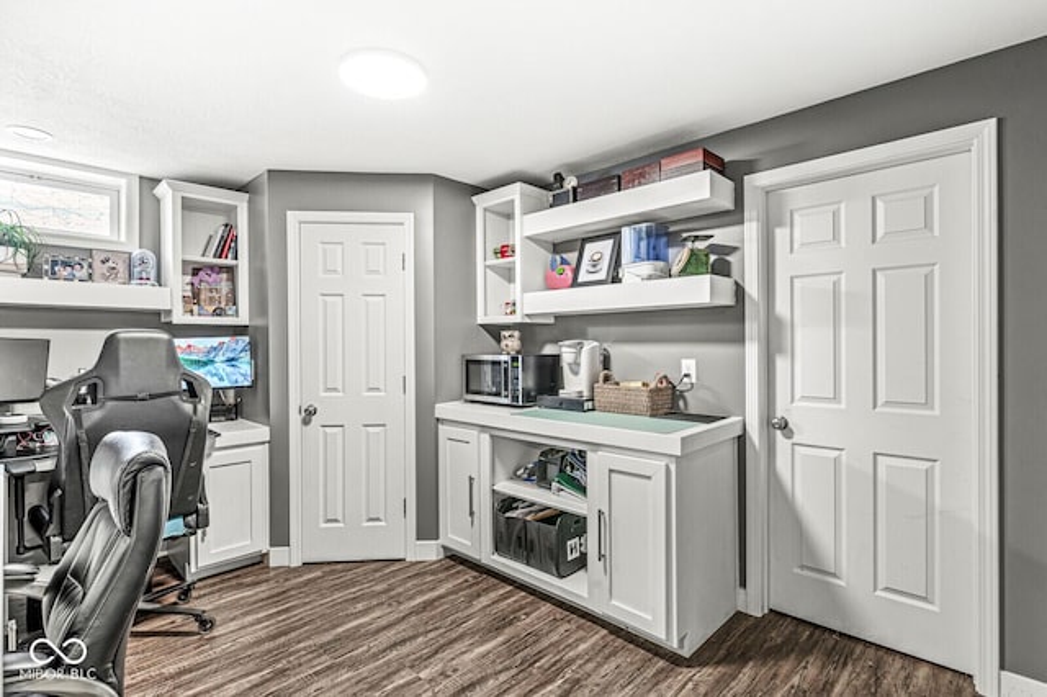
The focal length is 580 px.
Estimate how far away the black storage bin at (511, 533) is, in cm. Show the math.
Edges: (510, 497), (509, 559)
True size ≈ 32.3 cm
Size in pixels = √((510 − 509)² + (559 − 497)²) = 62 px
Distance = focal length × true size / size in pixels = 580 × 32.3 / 62 = 302.2 cm
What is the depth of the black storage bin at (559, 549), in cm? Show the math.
Edges: (558, 512), (558, 578)
True size ≈ 32.5 cm
Size in pixels = 578 − 512 = 66 px
Distance = focal length × true size / size in pixels = 580 × 32.5 / 66 = 285.6 cm
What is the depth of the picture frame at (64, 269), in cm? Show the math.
Edges: (41, 266), (92, 267)
True size ≈ 27.6 cm
Size in pixels = √((92 − 41)² + (267 − 266)²) = 51 px
Distance = focal length × true size / size in pixels = 580 × 27.6 / 51 = 313.9 cm
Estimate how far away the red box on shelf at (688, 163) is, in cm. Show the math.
Edges: (659, 166), (724, 159)
True size ≈ 29.8 cm
Size in pixels = √((724 − 659)² + (166 − 159)²) = 65 px
Distance = focal length × true size / size in pixels = 580 × 29.8 / 65 = 265.9 cm
